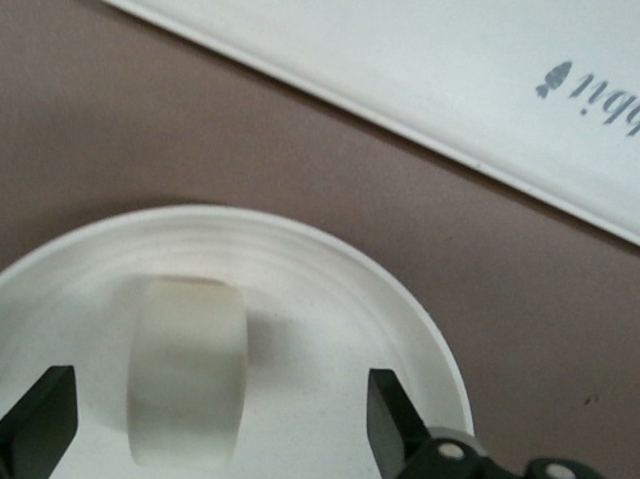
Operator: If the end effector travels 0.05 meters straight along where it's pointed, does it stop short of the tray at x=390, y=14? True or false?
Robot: False
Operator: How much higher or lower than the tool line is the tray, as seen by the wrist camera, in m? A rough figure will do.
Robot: 0.13 meters up
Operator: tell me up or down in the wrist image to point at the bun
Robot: Up
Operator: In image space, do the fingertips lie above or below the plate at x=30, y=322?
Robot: Below
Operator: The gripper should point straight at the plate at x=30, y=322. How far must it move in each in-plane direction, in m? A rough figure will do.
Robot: 0.07 meters to the left, then 0.02 meters up
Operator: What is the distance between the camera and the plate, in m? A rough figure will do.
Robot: About 0.17 meters
